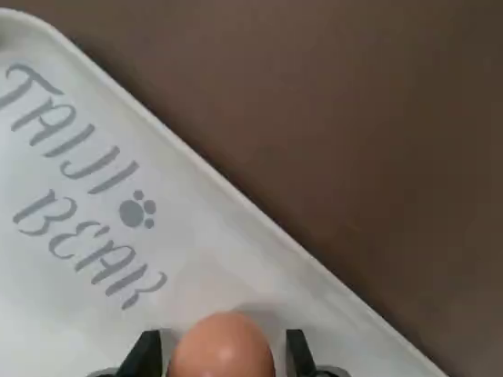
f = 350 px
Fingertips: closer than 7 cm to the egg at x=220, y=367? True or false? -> true
